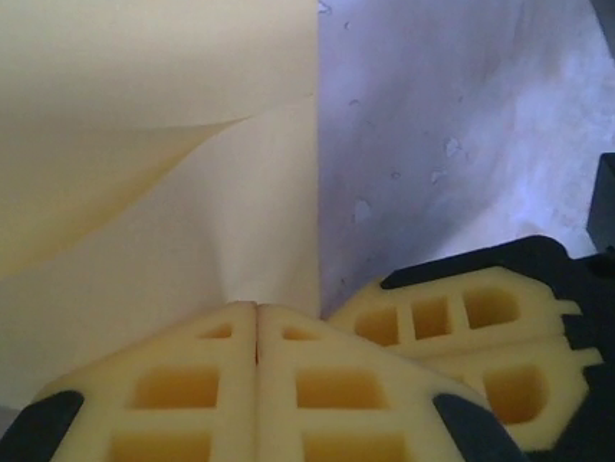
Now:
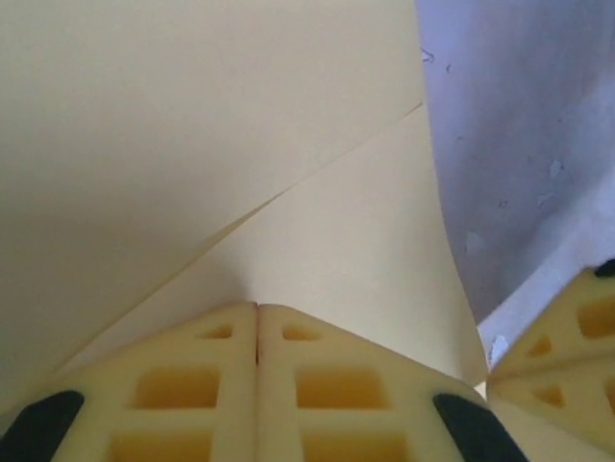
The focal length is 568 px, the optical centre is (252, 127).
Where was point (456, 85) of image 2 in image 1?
[353, 44]
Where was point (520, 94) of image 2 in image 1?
[421, 65]
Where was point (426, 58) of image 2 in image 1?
[322, 10]
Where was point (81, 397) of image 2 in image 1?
on the gripper
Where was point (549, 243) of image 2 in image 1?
[440, 221]
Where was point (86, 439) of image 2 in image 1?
on the gripper
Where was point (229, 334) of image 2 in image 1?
on the gripper
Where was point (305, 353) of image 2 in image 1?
on the gripper
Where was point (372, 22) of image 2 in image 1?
out of view
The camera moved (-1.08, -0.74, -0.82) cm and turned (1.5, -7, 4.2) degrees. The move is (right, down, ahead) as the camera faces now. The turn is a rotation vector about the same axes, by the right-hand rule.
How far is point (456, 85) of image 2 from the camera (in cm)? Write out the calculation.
Same point in image 1: (353, 44)
Lens distortion: small
With the camera's turn undone = (353, 44) rotated by (-1.5, 7, -4.2) degrees = (420, 47)
Shift in y = 47 - 85 = -38 px
Pixels from centre = 47 - 127 = -80 px
Depth = (focal length × move down - pixels from centre × move ahead) / shift = (568 × (-0.74) - (-80) × (-0.82)) / (-38) = (-420.32 - 65.6) / (-38) = -485.92 / (-38) = 12.8 cm
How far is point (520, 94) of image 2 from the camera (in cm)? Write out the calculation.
Same point in image 1: (421, 65)
Lens distortion: small
With the camera's turn undone = (421, 65) rotated by (-1.5, 7, -4.2) degrees = (494, 62)
Shift in y = 62 - 94 = -32 px
Pixels from centre = 62 - 127 = -65 px
Depth = (focal length × move down - pixels from centre × move ahead) / shift = (568 × (-0.74) - (-65) × (-0.82)) / (-32) = (-420.32 - 53.3) / (-32) = -473.62 / (-32) = 14.8 cm
